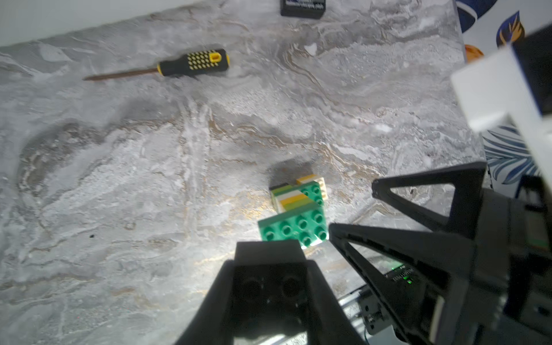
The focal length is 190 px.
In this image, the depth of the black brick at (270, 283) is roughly 75 millimeters.
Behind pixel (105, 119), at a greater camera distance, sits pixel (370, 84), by 68 millimeters.
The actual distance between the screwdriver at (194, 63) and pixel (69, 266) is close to 312 millimeters.
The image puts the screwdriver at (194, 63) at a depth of 257 millimeters.
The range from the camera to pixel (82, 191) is 263 millimeters.
